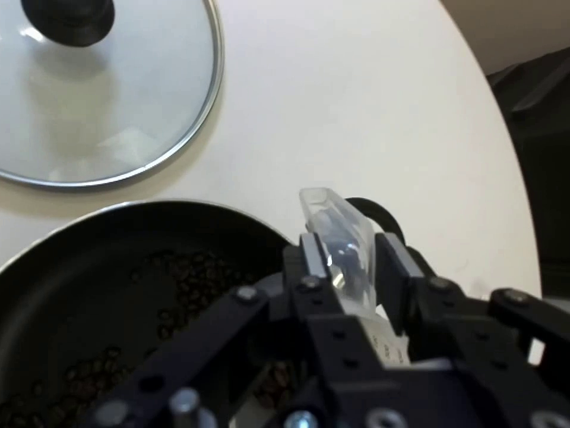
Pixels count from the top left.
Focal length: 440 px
### What's the depth of the spot at pixel 233,17 in this frame, in centimeters? A rough figure will do.
39cm.

### I'd like the distance from the camera to the spot at pixel 421,222. I need it in centimeters. A rough figure will do.
48cm.

### what is distance of the spot at pixel 290,79 to the camera
I need it in centimeters. A rough figure will do.
41cm.

### Is the spot at pixel 102,157 or the spot at pixel 563,334 the nearer one?
The spot at pixel 563,334.

### Would you say the spot at pixel 443,201 sits under 120cm away from the camera? Return a boolean.
True

### Determine whether the spot at pixel 516,297 is positioned at a distance of less than 30cm from the camera. Return a boolean.
True

